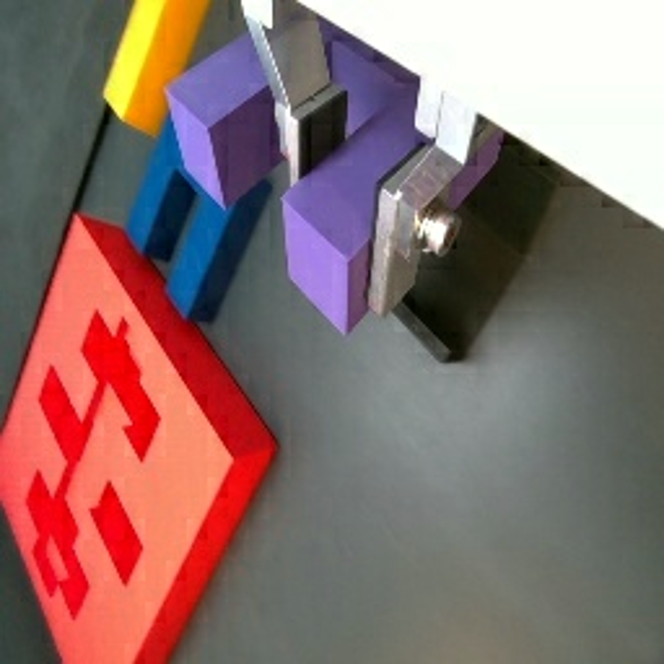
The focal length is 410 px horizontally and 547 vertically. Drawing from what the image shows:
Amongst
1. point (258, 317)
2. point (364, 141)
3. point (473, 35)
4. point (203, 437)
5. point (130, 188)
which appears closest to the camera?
point (473, 35)

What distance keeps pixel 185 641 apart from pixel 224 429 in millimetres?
175

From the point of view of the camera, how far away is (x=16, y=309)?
1.510 ft

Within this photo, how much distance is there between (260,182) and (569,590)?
27.5cm

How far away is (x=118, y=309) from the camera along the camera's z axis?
0.320 metres

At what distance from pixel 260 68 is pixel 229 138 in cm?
2.9

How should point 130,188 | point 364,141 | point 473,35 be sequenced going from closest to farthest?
point 473,35, point 364,141, point 130,188

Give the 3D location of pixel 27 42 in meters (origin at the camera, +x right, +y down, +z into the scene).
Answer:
(-0.281, -0.207, 0.381)

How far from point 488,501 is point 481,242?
0.373ft

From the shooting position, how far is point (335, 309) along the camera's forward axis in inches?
5.75

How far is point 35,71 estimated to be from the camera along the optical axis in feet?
1.281

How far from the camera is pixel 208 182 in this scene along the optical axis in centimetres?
18.2

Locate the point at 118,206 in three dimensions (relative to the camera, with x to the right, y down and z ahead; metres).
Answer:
(-0.210, -0.098, 0.411)

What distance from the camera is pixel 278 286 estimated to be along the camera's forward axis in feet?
1.022

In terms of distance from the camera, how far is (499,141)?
170mm

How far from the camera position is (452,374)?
0.248 metres

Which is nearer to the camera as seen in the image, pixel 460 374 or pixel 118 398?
pixel 460 374

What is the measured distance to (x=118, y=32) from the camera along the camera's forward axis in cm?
39.5

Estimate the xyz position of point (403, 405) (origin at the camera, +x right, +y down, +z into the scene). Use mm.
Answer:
(51, 34, 263)

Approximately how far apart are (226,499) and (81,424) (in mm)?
178

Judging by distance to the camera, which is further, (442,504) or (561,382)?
(442,504)

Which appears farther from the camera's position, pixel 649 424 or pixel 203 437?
pixel 203 437

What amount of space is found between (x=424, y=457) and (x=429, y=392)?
1.21 inches
